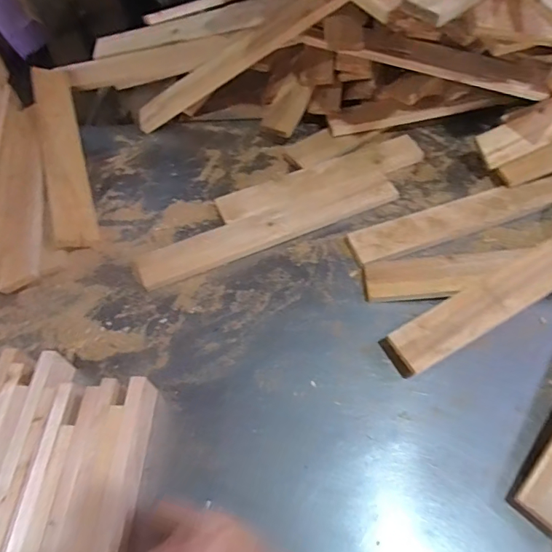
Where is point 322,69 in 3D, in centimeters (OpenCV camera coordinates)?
(9.9, -43.7, 92.6)

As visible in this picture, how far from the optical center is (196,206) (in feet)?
2.795

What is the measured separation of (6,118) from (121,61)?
28.3cm

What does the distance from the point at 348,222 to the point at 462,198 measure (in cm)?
22.3

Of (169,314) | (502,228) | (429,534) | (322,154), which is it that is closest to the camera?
(429,534)

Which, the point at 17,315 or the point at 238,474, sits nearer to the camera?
the point at 238,474

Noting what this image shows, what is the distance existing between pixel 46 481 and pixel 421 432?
0.483 metres

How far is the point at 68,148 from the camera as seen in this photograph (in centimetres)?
86.6

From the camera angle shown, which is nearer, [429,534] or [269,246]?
[429,534]

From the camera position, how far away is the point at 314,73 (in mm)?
934

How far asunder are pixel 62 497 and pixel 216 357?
10.23 inches

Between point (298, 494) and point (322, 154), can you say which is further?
point (322, 154)

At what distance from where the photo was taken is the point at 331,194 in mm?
837

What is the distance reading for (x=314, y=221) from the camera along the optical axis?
811mm

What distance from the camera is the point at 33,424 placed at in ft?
1.846

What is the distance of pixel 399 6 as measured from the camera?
2.125ft

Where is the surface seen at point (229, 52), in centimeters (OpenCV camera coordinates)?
(-9.5, -45.9, 91.0)

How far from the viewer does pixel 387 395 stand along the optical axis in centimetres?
62.8

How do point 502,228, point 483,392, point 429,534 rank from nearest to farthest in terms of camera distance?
point 429,534, point 483,392, point 502,228

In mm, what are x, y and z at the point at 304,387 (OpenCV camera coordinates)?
(43, 164, 633)

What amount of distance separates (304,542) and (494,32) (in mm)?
833

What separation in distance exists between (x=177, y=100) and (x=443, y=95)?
576 millimetres

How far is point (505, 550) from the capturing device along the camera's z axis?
1.705 feet
